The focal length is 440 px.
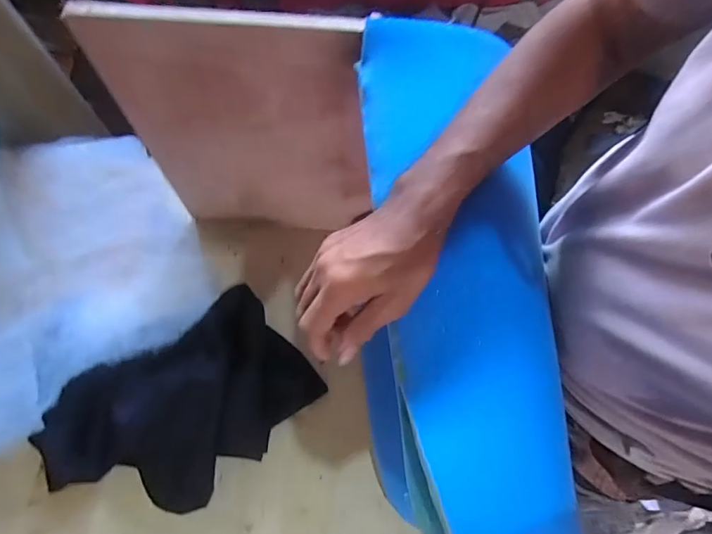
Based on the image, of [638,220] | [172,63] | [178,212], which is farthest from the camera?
[178,212]

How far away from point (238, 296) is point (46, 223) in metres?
0.481

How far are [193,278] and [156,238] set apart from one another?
11.8cm

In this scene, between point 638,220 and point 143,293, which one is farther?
point 143,293

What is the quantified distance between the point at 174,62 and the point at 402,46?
288 mm

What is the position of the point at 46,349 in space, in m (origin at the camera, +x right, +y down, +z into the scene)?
(-0.563, 0.150, 0.780)

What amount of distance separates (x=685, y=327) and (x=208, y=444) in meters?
0.686

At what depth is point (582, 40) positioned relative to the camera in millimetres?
324

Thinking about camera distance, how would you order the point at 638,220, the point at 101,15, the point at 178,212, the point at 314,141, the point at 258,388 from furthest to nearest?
the point at 178,212
the point at 258,388
the point at 314,141
the point at 101,15
the point at 638,220

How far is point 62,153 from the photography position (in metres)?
0.977

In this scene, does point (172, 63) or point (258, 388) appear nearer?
point (172, 63)

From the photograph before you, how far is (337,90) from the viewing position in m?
0.532

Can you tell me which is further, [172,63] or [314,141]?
[314,141]

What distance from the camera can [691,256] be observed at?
0.260 m

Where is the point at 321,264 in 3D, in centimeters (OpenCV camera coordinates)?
(-2.6, -0.2, 32.4)

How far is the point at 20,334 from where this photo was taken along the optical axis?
0.806m

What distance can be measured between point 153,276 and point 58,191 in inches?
13.17

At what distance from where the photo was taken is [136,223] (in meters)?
0.896

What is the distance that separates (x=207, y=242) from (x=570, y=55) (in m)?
0.732

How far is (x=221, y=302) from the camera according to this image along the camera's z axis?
2.538 ft

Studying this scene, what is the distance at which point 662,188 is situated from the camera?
0.896ft

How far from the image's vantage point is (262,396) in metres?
0.761

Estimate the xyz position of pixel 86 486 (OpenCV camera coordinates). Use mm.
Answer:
(-448, 365, 718)
